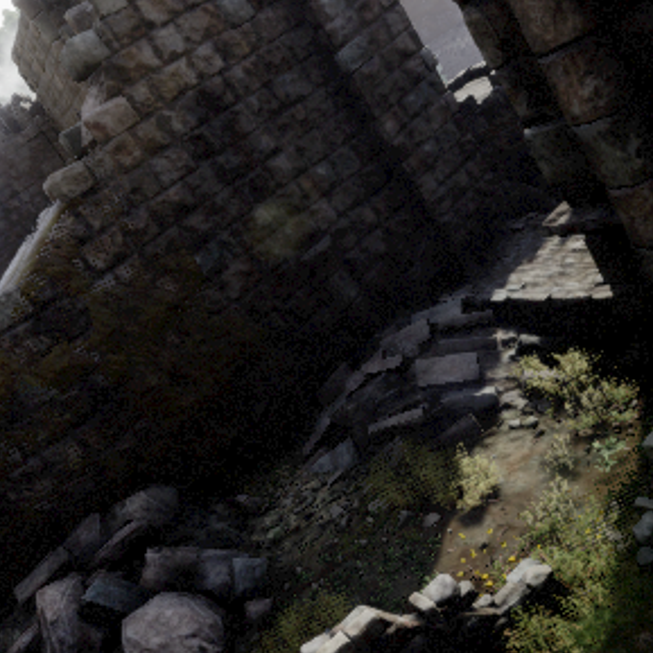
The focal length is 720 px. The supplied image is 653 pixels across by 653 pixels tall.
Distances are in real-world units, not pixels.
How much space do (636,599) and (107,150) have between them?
731cm

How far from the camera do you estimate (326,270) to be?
1002 cm

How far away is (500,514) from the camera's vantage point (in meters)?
6.53

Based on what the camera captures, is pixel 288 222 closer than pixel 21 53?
Yes

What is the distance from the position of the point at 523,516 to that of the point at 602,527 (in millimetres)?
820

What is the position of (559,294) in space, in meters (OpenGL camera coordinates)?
(2.74, 0.39, -8.35)

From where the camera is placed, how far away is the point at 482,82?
12377 mm

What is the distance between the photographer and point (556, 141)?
21.1ft

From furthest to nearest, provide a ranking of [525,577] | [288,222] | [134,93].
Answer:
[288,222], [134,93], [525,577]

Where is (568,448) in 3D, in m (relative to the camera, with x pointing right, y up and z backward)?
(2.33, -1.15, -6.89)

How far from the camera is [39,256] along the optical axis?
852cm

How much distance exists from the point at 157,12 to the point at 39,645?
7.17 metres

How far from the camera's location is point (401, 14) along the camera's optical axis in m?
10.0

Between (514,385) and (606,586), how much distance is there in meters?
3.49

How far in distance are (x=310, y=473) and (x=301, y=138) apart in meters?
4.46

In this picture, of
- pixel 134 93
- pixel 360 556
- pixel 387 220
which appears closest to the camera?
pixel 360 556

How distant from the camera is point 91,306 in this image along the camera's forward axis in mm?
8755

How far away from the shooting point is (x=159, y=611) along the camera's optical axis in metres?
6.85

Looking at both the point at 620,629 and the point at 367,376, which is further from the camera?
the point at 367,376

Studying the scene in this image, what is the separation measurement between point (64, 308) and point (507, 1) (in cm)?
591

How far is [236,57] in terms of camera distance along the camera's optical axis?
30.6 ft

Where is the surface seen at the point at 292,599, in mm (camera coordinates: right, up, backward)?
(-295, -2484, -6777)

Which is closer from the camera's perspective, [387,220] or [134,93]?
[134,93]
